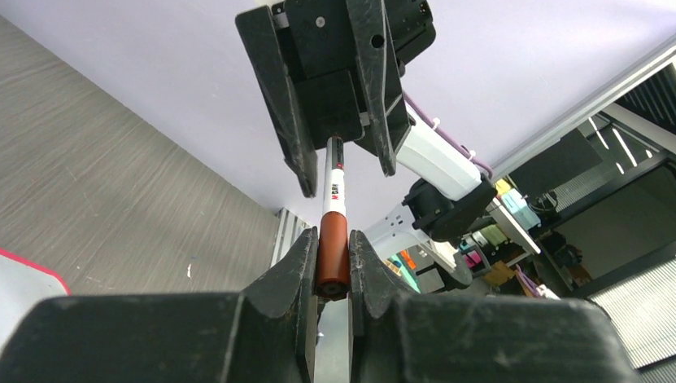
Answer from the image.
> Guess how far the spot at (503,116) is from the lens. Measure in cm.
Depth: 81.3 centimetres.
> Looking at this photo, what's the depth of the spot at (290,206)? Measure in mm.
It's 939 millimetres away.
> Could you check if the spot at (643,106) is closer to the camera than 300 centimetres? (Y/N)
N
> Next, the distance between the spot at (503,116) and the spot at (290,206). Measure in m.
Straight line: 0.569 metres.
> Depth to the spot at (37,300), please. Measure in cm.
Estimated at 34.2 centimetres.
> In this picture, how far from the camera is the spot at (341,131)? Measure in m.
The camera is 0.244 metres from the spot at (341,131).
